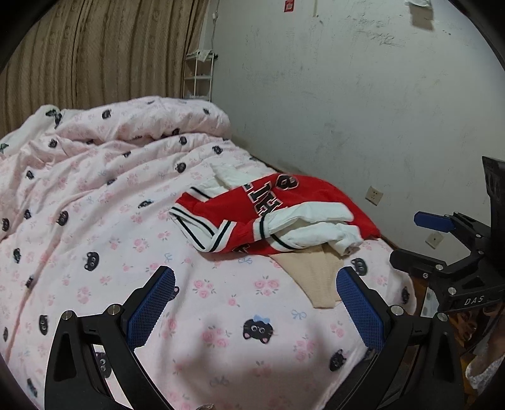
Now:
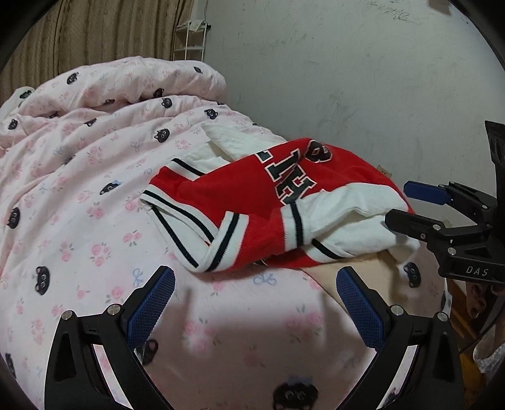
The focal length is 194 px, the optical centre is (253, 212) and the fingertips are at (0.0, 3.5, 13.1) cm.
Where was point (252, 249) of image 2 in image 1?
[235, 239]
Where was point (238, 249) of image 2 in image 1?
[227, 239]
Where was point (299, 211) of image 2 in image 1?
[264, 218]
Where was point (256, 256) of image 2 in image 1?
[237, 243]
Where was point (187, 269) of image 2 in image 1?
[199, 251]
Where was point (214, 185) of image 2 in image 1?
[216, 205]
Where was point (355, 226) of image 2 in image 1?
[303, 228]
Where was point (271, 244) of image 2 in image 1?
[246, 236]
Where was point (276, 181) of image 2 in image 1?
[254, 202]
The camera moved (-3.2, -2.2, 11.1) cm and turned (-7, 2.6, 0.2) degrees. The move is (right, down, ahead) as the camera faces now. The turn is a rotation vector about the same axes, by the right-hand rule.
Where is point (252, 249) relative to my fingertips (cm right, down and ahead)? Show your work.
In image 1: (235, 239)
Lens distortion: small
With the camera's turn undone = (235, 239) rotated by (7, -2.6, -0.2) degrees = (226, 215)
Parallax in y = 215 - 249 = -34 px
Pixels from centre = 215 - 212 = 3 px
Depth = (focal length * move down - pixels from centre * move ahead) / parallax = (194 * (-2.2) - 3 * 11.1) / (-34) = (-426.8 - 33.3) / (-34) = -460.1 / (-34) = 13.5 cm
Right of the camera = (x - centre x) * depth / focal length = (252 - 253) * 13.5 / 194 = -0.1 cm
Down from the camera = (y - centre y) * depth / focal length = (249 - 212) * 13.5 / 194 = 2.6 cm
From the fingertips = (right, down, depth) - fingertips = (-0.1, 2.6, 13.5) - (0.0, 3.5, 13.1) = (-0.1, -0.9, 0.4) cm
Between the fingers? maybe
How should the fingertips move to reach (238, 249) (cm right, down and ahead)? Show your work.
In image 1: (227, 239)
Lens distortion: small
With the camera's turn undone = (227, 239) rotated by (7, -2.6, -0.2) degrees = (218, 215)
Parallax in y = 215 - 249 = -34 px
Pixels from centre = 215 - 212 = 3 px
Depth = (focal length * move down - pixels from centre * move ahead) / parallax = (194 * (-2.2) - 3 * 11.1) / (-34) = (-426.8 - 33.3) / (-34) = -460.1 / (-34) = 13.5 cm
Right of the camera = (x - centre x) * depth / focal length = (238 - 253) * 13.5 / 194 = -1.0 cm
Down from the camera = (y - centre y) * depth / focal length = (249 - 212) * 13.5 / 194 = 2.6 cm
From the fingertips = (right, down, depth) - fingertips = (-1.0, 2.6, 13.5) - (0.0, 3.5, 13.1) = (-1.0, -0.9, 0.4) cm
Between the fingers? maybe
